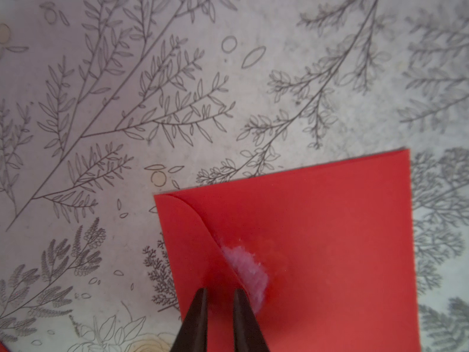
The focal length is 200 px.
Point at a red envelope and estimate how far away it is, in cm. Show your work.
Pixel: (321, 223)
Edges: (170, 266), (413, 251)
Size in the image = √((413 − 170)² + (266 − 251)²) = 243 px
Physical size ≈ 10.2 cm
Distance = focal length × physical size ÷ size in the image = 200 × 10.2 ÷ 243 = 8.4 cm
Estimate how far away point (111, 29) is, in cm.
7.7
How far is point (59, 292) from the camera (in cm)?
10.4
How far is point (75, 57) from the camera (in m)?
0.081
